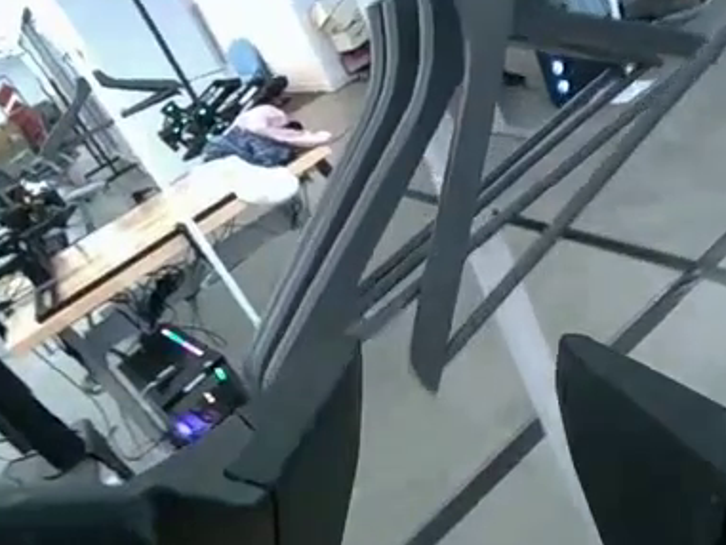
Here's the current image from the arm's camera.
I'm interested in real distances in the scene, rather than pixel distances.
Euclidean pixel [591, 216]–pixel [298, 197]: 1.28m
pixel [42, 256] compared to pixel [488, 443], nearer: pixel [488, 443]
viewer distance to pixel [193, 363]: 2.02m
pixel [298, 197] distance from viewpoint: 2.44m
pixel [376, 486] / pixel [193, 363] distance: 0.70m
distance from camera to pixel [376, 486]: 1.96m
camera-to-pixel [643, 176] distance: 2.70m
